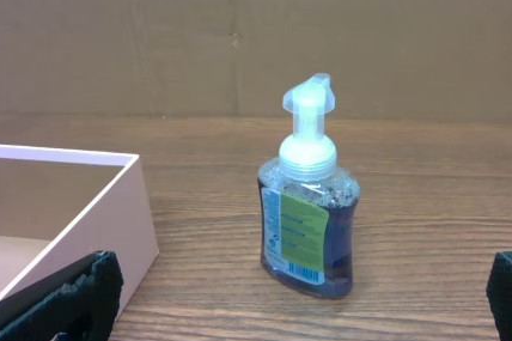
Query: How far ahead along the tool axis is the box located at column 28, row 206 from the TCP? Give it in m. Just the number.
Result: 0.215
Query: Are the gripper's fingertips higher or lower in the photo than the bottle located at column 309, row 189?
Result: lower
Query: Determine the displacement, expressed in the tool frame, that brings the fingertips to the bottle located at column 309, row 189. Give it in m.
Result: right: 0.006; down: 0.080; forward: 0.163
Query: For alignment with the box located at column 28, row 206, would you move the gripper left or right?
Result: left
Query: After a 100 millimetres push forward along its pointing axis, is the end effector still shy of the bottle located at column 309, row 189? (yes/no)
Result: yes
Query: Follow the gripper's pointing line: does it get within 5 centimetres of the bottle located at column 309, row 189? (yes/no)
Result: no
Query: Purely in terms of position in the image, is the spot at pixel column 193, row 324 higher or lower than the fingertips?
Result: lower
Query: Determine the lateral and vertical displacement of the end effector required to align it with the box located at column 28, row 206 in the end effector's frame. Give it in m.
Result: left: 0.247; down: 0.134
